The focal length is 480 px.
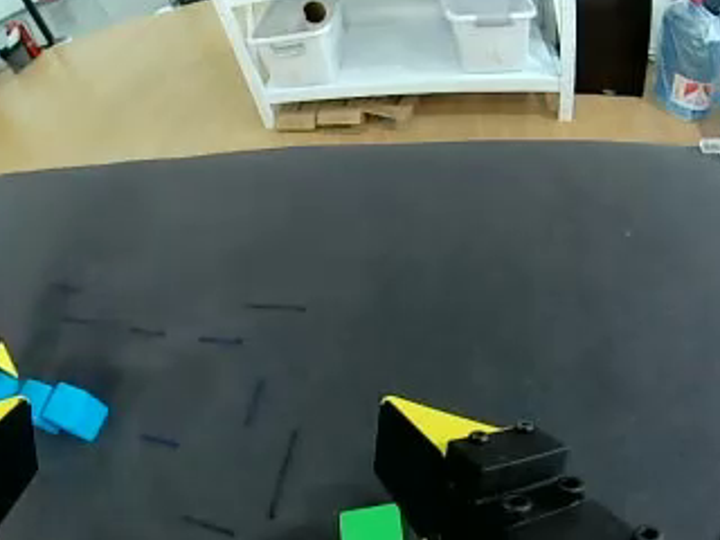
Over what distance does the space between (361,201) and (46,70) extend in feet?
12.323

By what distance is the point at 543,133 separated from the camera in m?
1.459

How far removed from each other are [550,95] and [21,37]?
4.022 m

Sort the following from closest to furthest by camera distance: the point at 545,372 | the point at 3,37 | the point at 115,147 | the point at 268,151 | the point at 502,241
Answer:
the point at 545,372 → the point at 502,241 → the point at 268,151 → the point at 115,147 → the point at 3,37

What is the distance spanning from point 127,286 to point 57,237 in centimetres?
14.6

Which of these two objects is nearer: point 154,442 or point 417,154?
point 154,442

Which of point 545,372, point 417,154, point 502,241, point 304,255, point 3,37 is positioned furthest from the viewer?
point 3,37

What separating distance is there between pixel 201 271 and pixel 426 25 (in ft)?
5.375

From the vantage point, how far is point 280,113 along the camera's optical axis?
1.728 m

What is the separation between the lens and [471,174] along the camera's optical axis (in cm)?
39.2

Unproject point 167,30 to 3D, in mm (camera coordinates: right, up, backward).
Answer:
(-1203, 1612, -2689)

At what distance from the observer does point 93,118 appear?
2131 mm

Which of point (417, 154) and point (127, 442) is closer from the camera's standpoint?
point (127, 442)

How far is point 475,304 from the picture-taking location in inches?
12.56

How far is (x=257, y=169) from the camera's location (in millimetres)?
444

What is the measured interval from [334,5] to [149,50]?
1.713 metres

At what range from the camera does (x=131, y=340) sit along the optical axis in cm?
34.2

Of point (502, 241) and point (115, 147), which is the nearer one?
point (502, 241)

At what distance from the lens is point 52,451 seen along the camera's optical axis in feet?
0.933

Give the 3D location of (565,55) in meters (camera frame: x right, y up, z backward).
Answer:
(0.709, 0.649, -1.325)

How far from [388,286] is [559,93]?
4.656ft

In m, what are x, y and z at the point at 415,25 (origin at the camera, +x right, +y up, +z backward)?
(0.264, 0.926, -1.678)

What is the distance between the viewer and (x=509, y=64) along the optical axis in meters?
1.417
